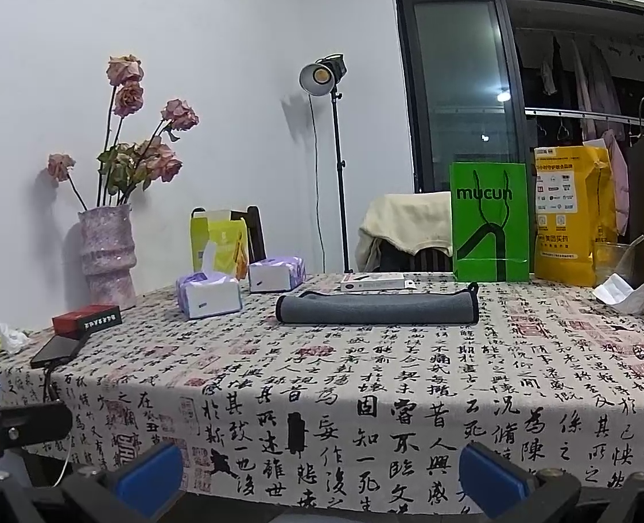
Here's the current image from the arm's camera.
**Question:** Report the depth value at the spot at (x=325, y=214). Roughly is fine.
**Answer:** 226 cm.

**Question:** Report the depth value at the spot at (x=66, y=101). Roughly is fine.
**Answer:** 86 cm.

**Question:** Report the depth value at the spot at (x=456, y=8). Roughly is fine.
**Answer:** 222 cm.

**Question:** Report the depth value at the spot at (x=141, y=300). Roughly is fine.
**Answer:** 100 cm.

**Question:** Report the depth value at the spot at (x=600, y=282). Roughly is fine.
**Answer:** 65 cm.

